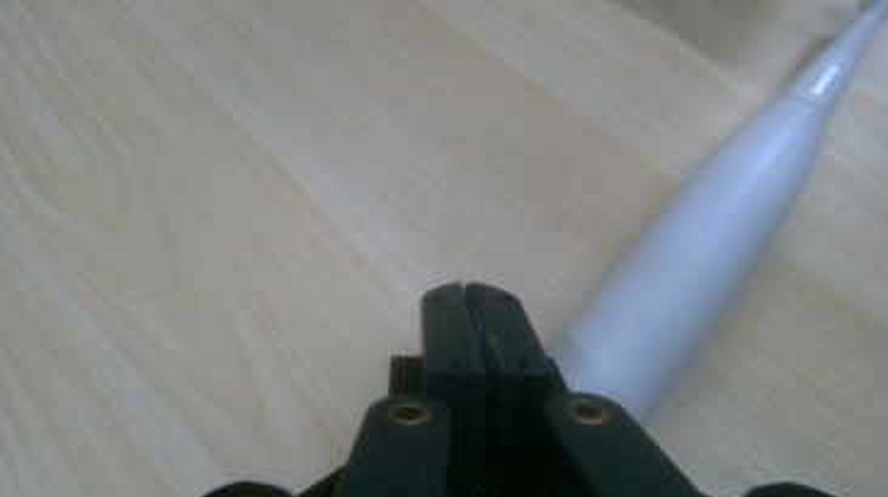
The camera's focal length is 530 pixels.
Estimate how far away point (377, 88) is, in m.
0.174
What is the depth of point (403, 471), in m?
0.060
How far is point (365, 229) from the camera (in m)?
0.151
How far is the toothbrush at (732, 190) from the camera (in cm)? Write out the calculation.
True span: about 2.5 cm
Edges: (700, 168), (777, 222)
Span in pixels = sqrt((777 - 700)^2 + (222 - 168)^2) = 94 px
Depth = focal length * true span / span in pixels = 530 * 2.5 / 94 = 14.1 cm
